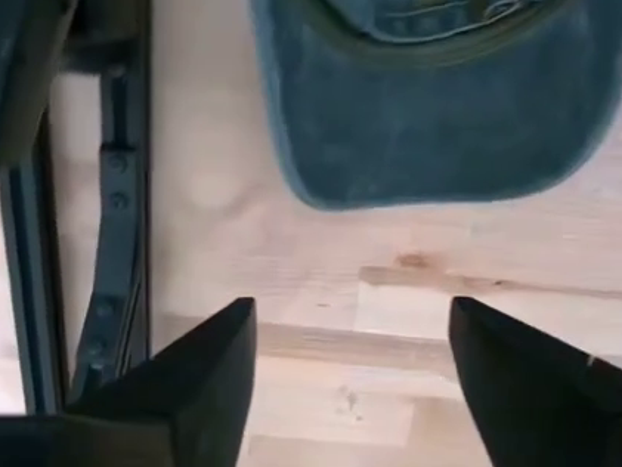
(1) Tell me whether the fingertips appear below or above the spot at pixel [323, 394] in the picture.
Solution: above
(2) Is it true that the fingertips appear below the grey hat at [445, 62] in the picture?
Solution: yes
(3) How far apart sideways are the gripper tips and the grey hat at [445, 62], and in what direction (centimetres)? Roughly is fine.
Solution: right: 6 centimetres
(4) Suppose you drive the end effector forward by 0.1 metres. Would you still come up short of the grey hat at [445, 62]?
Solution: yes
